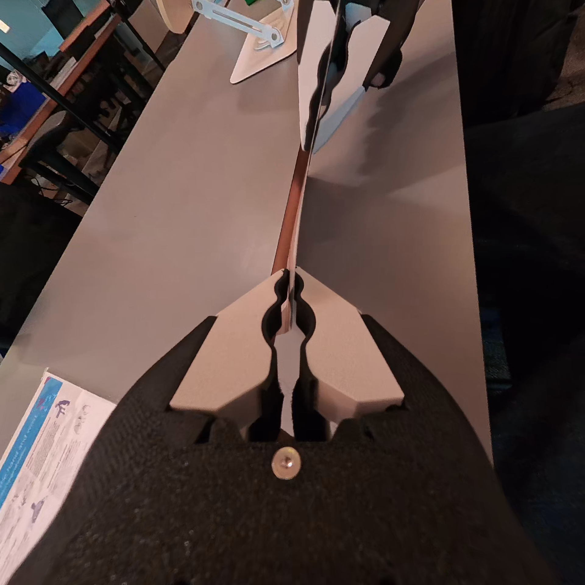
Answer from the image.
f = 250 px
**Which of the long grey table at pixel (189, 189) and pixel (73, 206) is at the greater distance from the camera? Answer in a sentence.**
When the long grey table at pixel (189, 189) and pixel (73, 206) are compared by camera distance, the farther is pixel (73, 206).

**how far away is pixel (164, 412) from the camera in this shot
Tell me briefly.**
The range from the camera to pixel (164, 412) is 6.3 centimeters.

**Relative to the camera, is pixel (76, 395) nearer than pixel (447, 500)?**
nope

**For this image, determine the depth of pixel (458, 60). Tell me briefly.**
Measured from the camera, pixel (458, 60) is 87.9 centimeters away.

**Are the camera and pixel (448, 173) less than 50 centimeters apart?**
yep

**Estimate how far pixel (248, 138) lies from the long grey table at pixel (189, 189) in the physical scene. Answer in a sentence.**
A string stretched from the long grey table at pixel (189, 189) to pixel (248, 138) would measure 12.8 centimeters.

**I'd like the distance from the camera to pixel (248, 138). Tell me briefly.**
Measured from the camera, pixel (248, 138) is 39.6 centimeters away.

